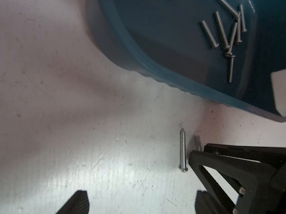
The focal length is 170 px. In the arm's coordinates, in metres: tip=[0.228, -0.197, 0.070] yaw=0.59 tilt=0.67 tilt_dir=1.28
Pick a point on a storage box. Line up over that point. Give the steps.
Storage box: pixel (147, 23)
Where the gripper would land: (105, 164)
Error right in the picture ≈ 0.039 m
Error up in the picture ≈ 0.117 m
Picture right, in the arm's axes = (cos(yaw), sin(yaw)) = (cos(0.59), sin(0.59)) = (0.831, 0.556)
Picture up, in the arm's axes = (-sin(yaw), cos(yaw)) = (-0.556, 0.831)
Move = error right × picture right + error up × picture up = 0.039 × (0.831, 0.556) + 0.117 × (-0.556, 0.831) = (-0.033, 0.119) m
New position = tip + move = (0.228, -0.197) + (-0.033, 0.119) = (0.195, -0.078) m
Distance to move = √((-0.033)² + 0.119²) = 0.123 m
Lined up to begin with (within 0.02 m)? 0.123 ≥ 0.02, so no
